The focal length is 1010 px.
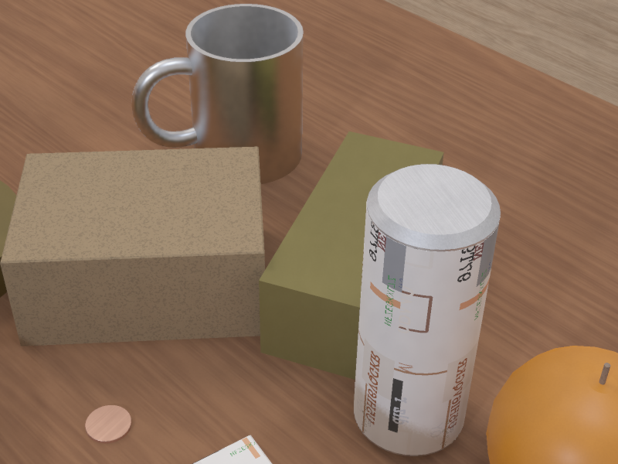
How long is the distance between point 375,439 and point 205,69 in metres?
0.24

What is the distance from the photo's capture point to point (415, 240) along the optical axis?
38.2cm

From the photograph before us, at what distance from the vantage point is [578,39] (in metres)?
2.68

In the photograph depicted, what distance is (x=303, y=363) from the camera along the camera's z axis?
508 millimetres

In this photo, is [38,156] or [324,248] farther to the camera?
[38,156]

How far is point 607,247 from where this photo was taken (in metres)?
0.58

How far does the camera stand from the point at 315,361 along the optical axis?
50.4 cm

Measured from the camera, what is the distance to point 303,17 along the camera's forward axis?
0.79m

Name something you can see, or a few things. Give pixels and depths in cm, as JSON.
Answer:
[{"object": "box", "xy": [136, 246], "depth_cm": 48.8}, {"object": "can", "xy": [422, 305], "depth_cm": 40.0}]

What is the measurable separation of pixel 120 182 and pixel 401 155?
155mm

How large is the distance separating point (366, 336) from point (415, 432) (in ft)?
0.18

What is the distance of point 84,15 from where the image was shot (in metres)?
0.78

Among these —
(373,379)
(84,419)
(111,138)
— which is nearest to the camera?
(373,379)

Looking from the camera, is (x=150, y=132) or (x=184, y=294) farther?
(x=150, y=132)

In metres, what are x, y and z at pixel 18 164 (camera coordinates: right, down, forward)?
(-0.184, -0.043, 0.635)

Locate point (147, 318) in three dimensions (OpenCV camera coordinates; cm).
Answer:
(-8.1, 4.4, 50.9)

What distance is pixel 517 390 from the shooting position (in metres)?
0.42

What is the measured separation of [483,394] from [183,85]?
0.33m
